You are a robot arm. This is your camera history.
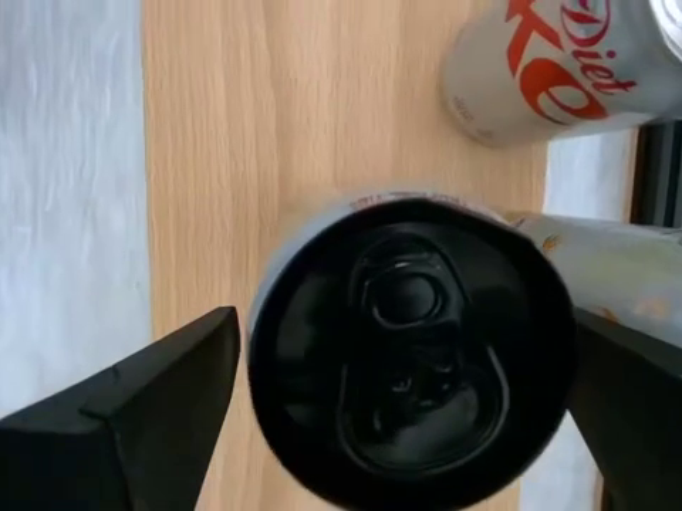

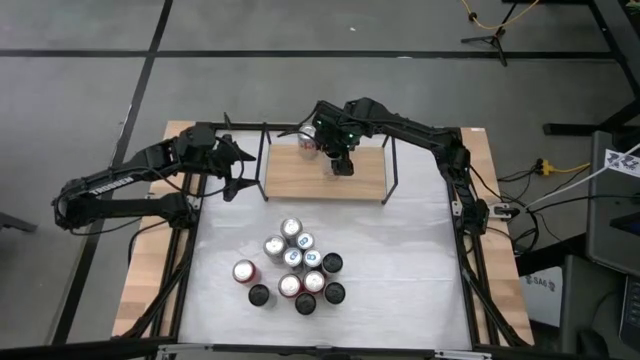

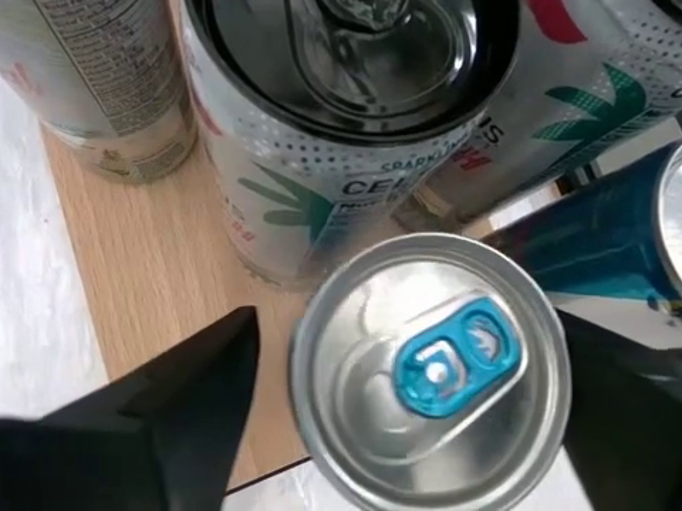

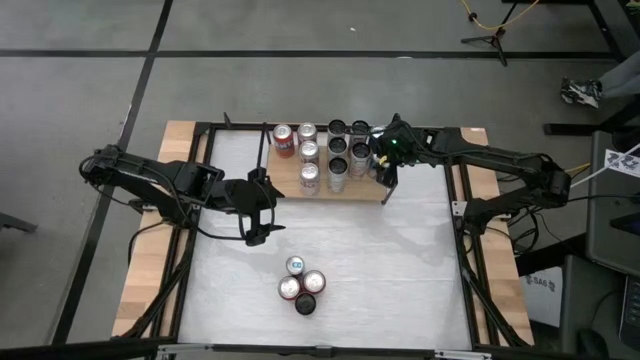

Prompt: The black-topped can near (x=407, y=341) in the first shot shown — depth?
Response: 3.3 inches

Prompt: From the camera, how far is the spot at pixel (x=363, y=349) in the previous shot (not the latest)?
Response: 3.2 inches

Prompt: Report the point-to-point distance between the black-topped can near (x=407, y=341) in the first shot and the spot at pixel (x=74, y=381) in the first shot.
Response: 10.2 inches

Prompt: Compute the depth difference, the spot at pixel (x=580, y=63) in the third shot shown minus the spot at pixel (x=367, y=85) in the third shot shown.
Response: 1.2 inches

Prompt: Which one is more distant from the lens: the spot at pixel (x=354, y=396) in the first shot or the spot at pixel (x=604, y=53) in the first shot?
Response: the spot at pixel (x=604, y=53) in the first shot

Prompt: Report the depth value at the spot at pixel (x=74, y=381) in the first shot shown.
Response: 10.7 inches

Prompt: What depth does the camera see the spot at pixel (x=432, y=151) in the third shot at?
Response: 3.0 inches

